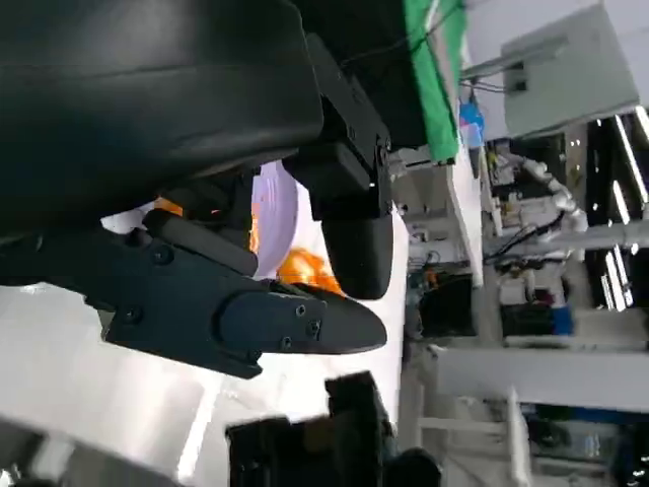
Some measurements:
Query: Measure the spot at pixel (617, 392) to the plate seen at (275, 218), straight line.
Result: Around 3.11 metres, point to point.
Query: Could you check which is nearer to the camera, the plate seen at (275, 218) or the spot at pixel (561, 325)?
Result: The plate seen at (275, 218) is nearer the lens.
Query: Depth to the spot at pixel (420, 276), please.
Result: Its depth is about 2.82 metres.
